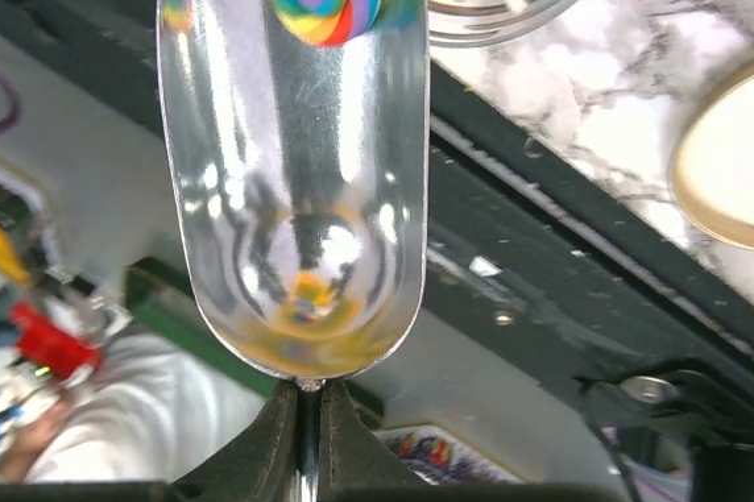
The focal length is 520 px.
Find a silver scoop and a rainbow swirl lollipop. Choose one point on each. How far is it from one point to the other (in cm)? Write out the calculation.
Silver scoop: pixel (295, 139), depth ≈ 12.3 cm
Rainbow swirl lollipop: pixel (322, 23), depth ≈ 11.4 cm
Gap in the image plane ≈ 2.3 cm
Depth gap = 12.3 − 11.4 = 0.9 cm
Distance = √(gap in the image plane² + depth gap²) = √(2.3² + 0.9²) = 2.5 cm
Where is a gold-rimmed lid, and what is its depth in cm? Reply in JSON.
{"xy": [699, 200], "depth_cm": 20.5}
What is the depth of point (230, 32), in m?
0.111
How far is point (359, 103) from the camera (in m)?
0.123
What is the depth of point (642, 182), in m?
0.212
